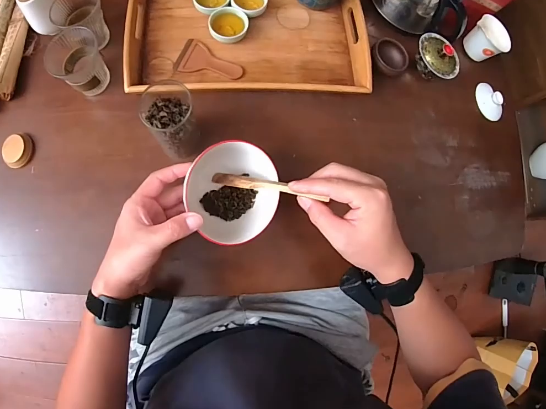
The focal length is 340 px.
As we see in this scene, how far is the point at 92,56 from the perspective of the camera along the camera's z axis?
1.221 feet

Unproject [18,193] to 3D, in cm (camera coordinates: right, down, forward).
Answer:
(-39.4, -1.8, 41.9)

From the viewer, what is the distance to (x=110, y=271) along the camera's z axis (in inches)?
13.22

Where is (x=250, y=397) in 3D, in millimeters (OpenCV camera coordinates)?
(-19, 200, 309)

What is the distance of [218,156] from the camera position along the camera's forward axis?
41.3 cm

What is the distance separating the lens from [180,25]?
1.526 feet

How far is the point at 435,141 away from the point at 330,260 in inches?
11.04

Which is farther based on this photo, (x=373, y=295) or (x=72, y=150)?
(x=72, y=150)

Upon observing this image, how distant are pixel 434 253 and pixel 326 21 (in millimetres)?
427

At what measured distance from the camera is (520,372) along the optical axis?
1109 mm

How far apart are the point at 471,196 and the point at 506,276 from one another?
4.072 ft

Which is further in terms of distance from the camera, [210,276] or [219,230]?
[210,276]

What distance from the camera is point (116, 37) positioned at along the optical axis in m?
0.478

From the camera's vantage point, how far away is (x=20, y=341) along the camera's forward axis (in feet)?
3.048

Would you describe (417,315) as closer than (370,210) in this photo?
No

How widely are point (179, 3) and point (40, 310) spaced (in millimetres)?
1085

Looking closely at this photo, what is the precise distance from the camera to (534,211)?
152.4 cm

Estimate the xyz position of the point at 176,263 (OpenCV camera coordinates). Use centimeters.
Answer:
(-14.4, 8.9, 49.1)

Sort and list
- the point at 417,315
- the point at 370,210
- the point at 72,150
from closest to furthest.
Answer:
the point at 370,210
the point at 417,315
the point at 72,150

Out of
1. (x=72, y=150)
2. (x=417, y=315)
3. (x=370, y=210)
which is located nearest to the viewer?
(x=370, y=210)

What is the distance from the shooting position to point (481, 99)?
1.813ft

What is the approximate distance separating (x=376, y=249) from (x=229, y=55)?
34.6cm

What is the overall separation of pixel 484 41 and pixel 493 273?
129.1 centimetres
